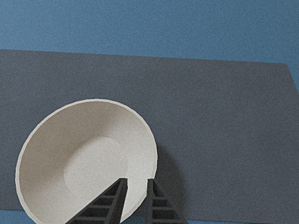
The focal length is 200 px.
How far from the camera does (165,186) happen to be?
0.687 feet

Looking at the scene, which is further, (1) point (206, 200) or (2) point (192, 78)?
(2) point (192, 78)

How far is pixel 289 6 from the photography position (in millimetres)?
377

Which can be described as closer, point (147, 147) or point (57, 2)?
point (147, 147)

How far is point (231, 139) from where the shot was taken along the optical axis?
0.24 meters

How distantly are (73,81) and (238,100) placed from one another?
22.3 centimetres

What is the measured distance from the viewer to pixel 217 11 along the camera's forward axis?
0.36m

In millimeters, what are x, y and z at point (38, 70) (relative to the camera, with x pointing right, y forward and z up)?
(-157, 284, 58)

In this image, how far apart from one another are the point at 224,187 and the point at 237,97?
12.0cm

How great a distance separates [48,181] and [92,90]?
0.405ft

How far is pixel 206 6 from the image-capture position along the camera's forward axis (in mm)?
371

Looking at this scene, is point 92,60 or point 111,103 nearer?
point 111,103

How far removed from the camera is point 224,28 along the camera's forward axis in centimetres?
34.0

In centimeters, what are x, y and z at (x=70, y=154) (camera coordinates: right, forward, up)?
(-8.7, 22.0, -4.7)

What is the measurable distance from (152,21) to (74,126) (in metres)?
0.23

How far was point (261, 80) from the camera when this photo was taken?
11.17 inches

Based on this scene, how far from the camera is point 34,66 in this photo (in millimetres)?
287
